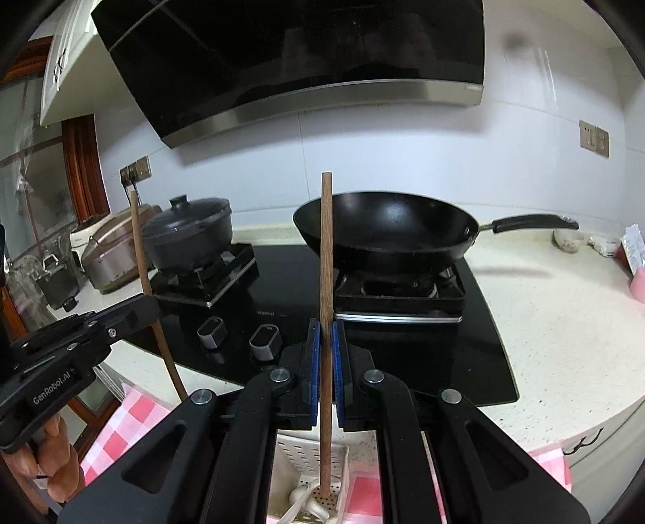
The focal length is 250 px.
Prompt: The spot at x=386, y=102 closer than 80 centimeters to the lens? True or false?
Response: True

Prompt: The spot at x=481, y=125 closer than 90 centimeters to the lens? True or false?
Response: True

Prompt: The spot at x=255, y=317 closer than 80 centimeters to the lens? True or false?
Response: True

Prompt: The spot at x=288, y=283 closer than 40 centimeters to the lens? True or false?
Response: False

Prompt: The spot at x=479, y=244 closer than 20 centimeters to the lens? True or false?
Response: False

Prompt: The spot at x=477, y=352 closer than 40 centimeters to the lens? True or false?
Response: True

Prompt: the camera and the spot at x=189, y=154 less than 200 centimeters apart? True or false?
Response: True

